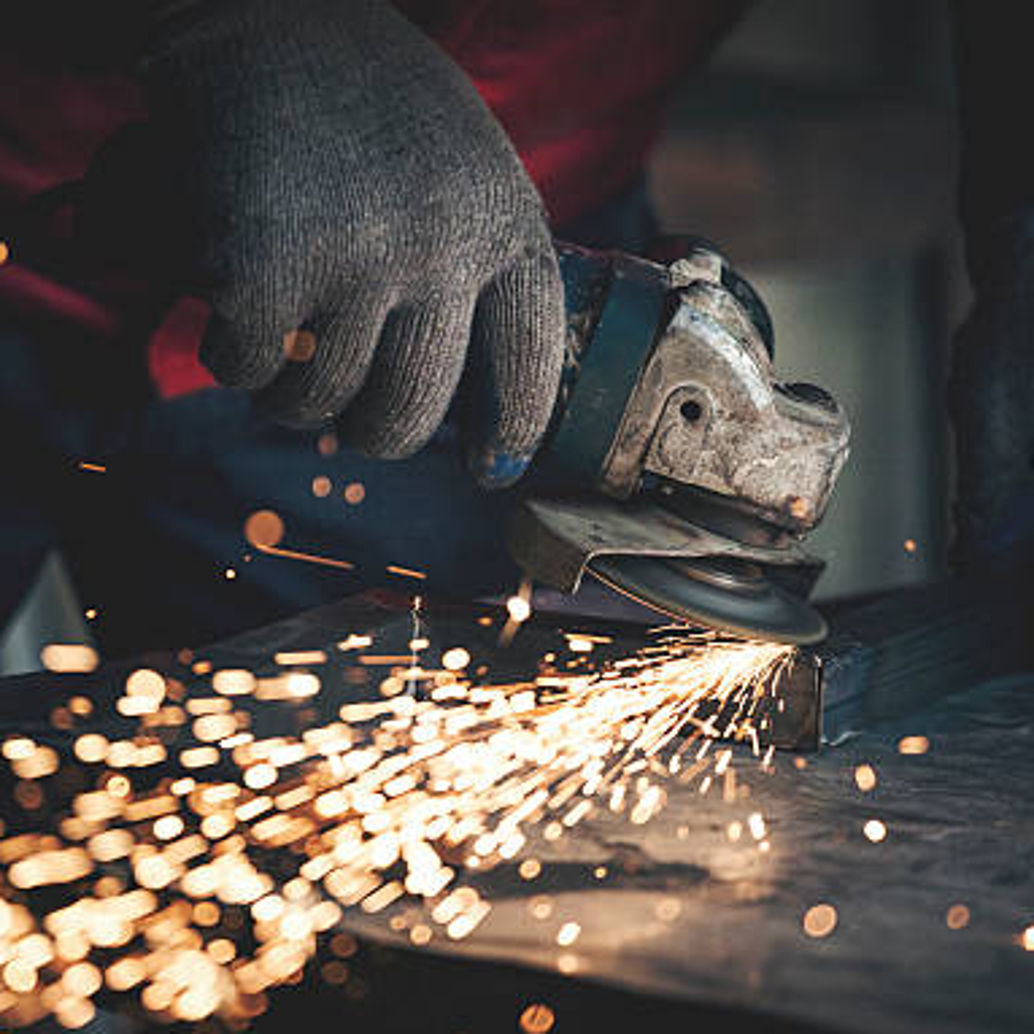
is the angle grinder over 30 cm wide Nope.
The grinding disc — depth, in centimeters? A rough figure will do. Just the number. 73
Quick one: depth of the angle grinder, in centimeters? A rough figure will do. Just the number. 72
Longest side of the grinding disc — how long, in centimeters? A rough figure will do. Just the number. 10
